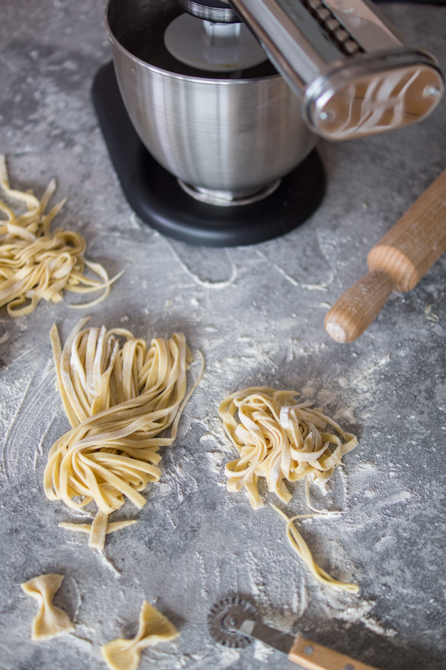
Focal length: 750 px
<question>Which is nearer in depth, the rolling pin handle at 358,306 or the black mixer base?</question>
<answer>The rolling pin handle.</answer>
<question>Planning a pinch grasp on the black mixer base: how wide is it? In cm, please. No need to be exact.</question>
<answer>21 cm.</answer>
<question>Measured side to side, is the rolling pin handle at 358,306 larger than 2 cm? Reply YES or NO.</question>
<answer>YES.</answer>
